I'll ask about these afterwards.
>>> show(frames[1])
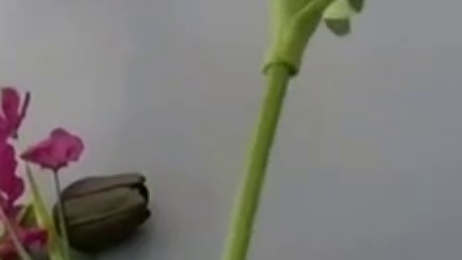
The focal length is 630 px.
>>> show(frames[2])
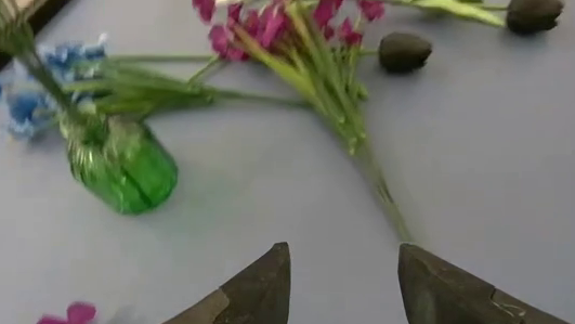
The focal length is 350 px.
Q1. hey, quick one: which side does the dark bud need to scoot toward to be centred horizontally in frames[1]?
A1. right

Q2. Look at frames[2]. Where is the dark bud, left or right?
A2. right

